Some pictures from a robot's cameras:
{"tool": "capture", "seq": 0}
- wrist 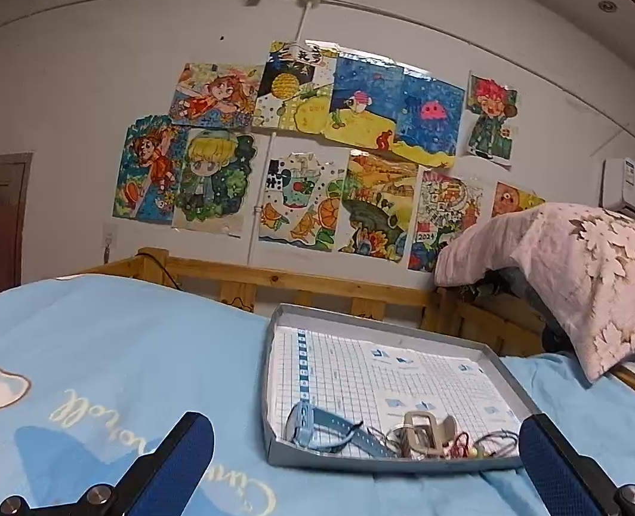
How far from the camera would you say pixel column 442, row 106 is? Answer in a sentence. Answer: Pixel column 442, row 106 sits about 1.28 meters away.
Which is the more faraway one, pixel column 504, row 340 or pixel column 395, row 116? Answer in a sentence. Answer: I think pixel column 395, row 116.
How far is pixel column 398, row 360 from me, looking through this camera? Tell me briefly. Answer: Estimated at 0.50 meters.
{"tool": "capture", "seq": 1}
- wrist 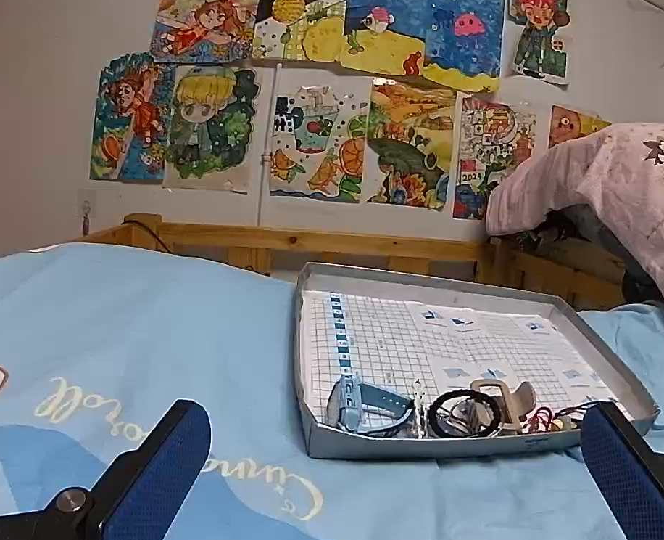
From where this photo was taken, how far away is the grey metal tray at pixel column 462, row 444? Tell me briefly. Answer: Looks like 0.31 meters.
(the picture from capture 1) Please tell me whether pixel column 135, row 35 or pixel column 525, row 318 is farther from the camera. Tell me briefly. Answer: Pixel column 135, row 35, by depth.
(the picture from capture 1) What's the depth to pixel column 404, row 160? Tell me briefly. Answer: Estimated at 1.26 meters.
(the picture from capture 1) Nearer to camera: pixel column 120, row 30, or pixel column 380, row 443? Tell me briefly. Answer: Pixel column 380, row 443, by the look of it.
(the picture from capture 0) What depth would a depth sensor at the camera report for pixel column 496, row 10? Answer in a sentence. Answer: It's 1.25 meters away.
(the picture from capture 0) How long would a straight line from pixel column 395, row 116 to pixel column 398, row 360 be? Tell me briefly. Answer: About 1.03 meters, straight-line.
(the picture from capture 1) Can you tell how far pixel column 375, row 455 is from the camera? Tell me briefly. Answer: Depth: 0.31 meters.
